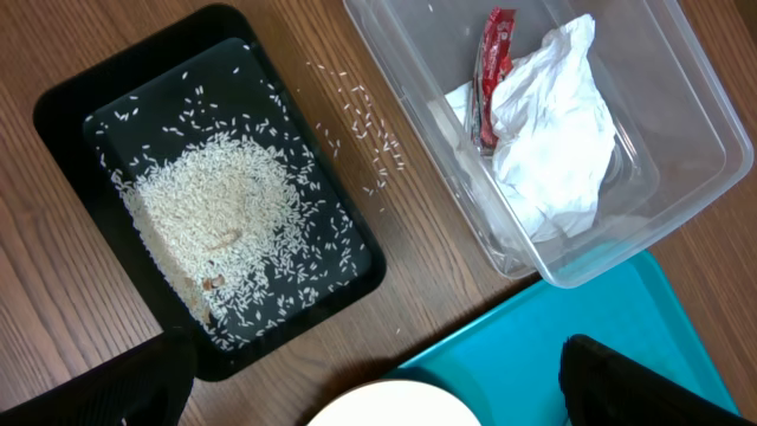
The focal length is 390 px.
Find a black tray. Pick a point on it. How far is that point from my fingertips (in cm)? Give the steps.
Where the fingertips would meet: at (376, 350), depth ≈ 9.5 cm
Black tray: at (214, 36), depth ≈ 33.4 cm
Ahead = object depth - fingertip depth = 33.4 - 9.5 = 23.9 cm
Right of the fingertips ≈ -14.4 cm
Down from the fingertips ≈ -19.0 cm
Total distance = √(ahead² + right² + down²) = √(23.9² + (-14.4)² + (-19.0)²) = 33.8 cm
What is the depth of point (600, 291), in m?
0.379
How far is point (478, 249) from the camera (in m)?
0.370
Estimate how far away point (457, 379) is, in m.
0.368
